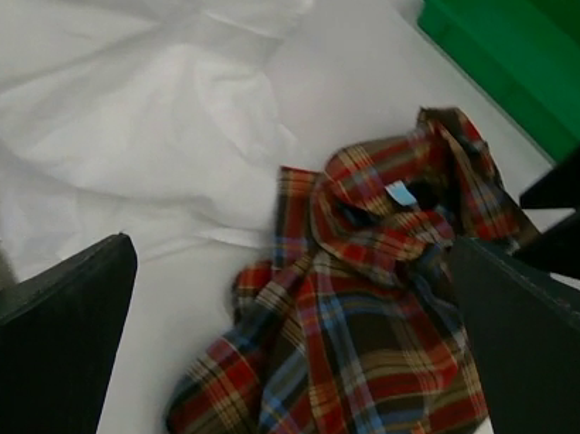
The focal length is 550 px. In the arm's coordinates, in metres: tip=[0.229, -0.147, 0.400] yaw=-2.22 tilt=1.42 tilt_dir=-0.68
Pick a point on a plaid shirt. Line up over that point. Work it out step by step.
Plaid shirt: pixel (337, 395)
Where the gripper would land: (196, 424)
Offset right in the picture ≈ 0.108 m
Offset up in the picture ≈ 0.021 m
Picture right, in the arm's axes = (cos(yaw), sin(yaw)) = (cos(-2.22), sin(-2.22)) = (-0.605, -0.797)
Picture up, in the arm's axes = (-sin(yaw), cos(yaw)) = (0.797, -0.605)
Move = offset right · picture right + offset up · picture up = 0.108 · (-0.605, -0.797) + 0.021 · (0.797, -0.605) = (-0.049, -0.099) m
New position = tip + move = (0.229, -0.147) + (-0.049, -0.099) = (0.180, -0.246) m
Length of the move = √((-0.049)² + (-0.099)²) = 0.110 m
Lined up before the move (within 0.02 m)? 0.110 ≥ 0.02, so no
